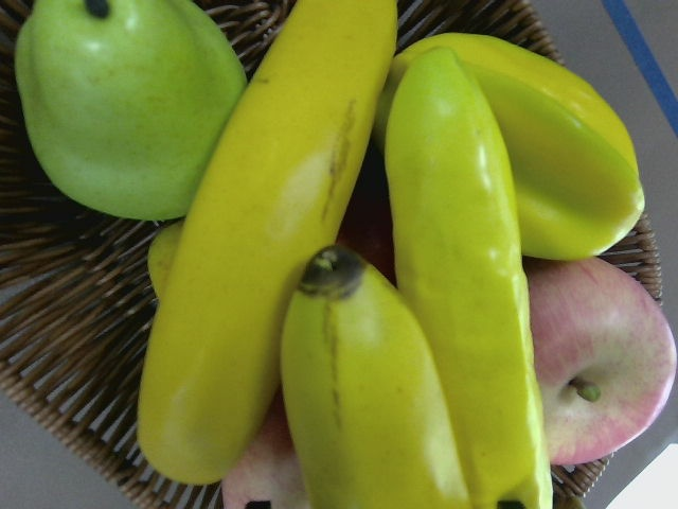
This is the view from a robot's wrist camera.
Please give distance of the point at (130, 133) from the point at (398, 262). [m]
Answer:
0.080 meters
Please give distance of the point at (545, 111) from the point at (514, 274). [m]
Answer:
0.061 meters
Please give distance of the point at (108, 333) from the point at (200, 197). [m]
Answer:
0.097 meters
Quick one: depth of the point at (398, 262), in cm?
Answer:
13.7 centimeters
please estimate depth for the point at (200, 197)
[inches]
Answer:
5.3 inches
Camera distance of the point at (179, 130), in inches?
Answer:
5.3 inches
